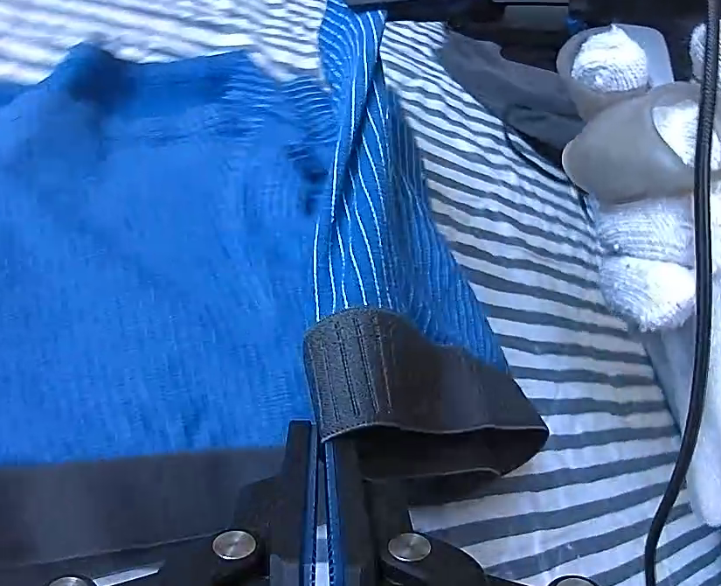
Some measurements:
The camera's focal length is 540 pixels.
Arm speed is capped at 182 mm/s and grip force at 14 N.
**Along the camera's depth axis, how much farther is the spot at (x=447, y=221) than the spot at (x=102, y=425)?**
18.8 cm farther.

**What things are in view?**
Blue garment, striped sheet, gripper, white knitted glove, black cable

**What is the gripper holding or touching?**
Blue fabric with a dark band

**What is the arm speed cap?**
182 mm/s

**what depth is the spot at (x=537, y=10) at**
It's about 19.3 cm away.

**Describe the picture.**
A black gripper is at a blue garment with dark bands, lying on a grey and white striped sheet, with a white-gloved hand at the right.

